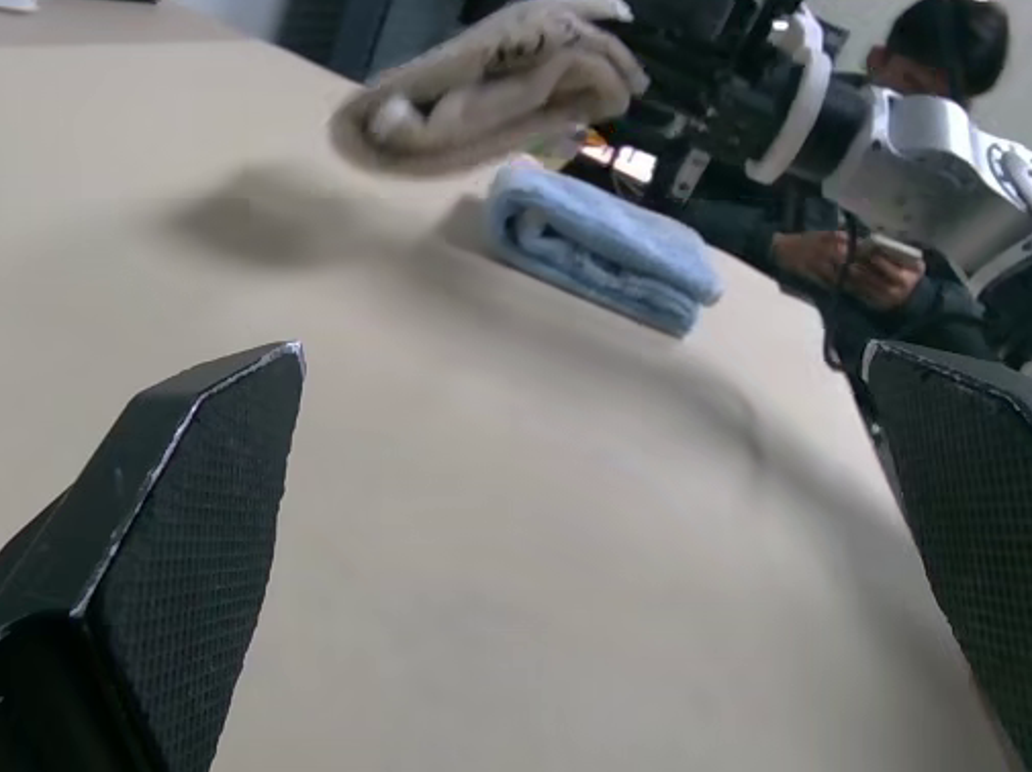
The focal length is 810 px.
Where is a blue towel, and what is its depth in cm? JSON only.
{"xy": [622, 256], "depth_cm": 50.5}
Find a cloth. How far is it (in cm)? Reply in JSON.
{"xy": [536, 72], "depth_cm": 35.6}
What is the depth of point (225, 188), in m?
0.430
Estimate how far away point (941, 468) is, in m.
0.084
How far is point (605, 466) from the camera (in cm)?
32.6
